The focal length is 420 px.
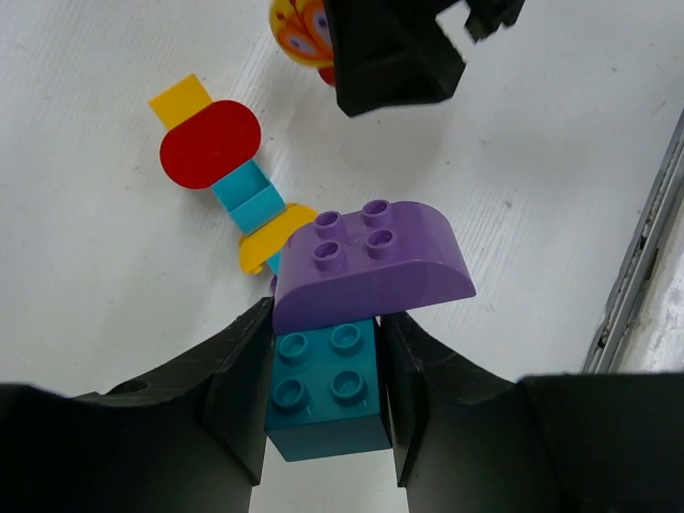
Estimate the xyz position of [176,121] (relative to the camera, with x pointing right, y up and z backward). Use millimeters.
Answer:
(-98, 82, -241)

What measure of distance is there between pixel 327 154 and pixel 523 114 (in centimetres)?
16.4

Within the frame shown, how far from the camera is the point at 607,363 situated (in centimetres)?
35.3

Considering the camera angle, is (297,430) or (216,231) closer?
(297,430)

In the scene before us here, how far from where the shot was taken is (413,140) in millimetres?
324

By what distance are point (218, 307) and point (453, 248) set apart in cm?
22.0

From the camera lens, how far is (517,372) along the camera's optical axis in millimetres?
341

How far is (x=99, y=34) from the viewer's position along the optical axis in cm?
29.0

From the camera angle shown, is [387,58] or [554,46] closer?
[387,58]

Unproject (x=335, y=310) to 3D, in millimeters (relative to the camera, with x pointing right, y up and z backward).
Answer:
(-3, -14, -125)

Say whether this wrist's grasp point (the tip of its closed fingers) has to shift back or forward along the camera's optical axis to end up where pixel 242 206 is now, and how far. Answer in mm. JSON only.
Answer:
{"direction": "forward", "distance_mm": 96}

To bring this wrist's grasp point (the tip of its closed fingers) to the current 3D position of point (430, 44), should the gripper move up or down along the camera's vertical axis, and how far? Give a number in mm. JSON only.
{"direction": "up", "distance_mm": 99}

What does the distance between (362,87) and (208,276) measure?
0.581 ft

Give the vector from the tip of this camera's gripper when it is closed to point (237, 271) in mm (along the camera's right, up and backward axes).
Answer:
(-73, 9, -157)

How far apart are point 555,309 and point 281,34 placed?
29.1 centimetres

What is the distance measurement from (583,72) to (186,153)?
0.322 metres

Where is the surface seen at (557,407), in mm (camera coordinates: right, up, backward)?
(17, -11, -32)

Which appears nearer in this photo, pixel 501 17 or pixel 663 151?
pixel 501 17

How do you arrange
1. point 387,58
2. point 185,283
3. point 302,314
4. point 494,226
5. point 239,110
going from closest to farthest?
1. point 302,314
2. point 387,58
3. point 239,110
4. point 185,283
5. point 494,226

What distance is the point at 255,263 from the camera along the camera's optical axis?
270 millimetres

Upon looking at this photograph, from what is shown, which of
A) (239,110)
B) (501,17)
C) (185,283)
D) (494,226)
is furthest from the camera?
(494,226)

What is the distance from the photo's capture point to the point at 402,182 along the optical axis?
0.324 metres

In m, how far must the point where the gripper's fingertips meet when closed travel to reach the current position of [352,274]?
0.035

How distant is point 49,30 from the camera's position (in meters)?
0.285

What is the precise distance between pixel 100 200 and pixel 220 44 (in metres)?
0.141

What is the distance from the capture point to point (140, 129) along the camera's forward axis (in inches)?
11.61

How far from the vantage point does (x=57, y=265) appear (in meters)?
0.289
